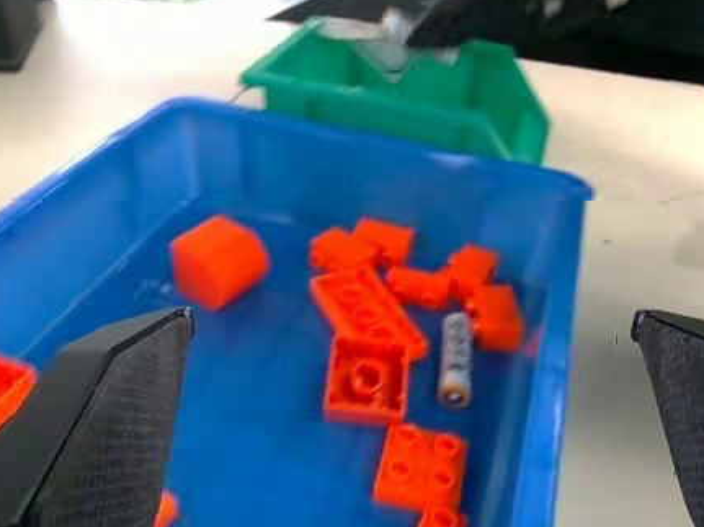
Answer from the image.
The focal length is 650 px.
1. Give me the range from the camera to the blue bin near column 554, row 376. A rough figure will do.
204 millimeters.
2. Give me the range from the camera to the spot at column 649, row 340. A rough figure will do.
98 millimeters.
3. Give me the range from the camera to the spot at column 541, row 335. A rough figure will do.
220 millimeters.
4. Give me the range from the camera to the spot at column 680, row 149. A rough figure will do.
509 millimeters.
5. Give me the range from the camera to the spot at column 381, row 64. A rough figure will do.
426 millimeters.
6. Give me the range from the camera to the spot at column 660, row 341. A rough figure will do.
94 millimeters.
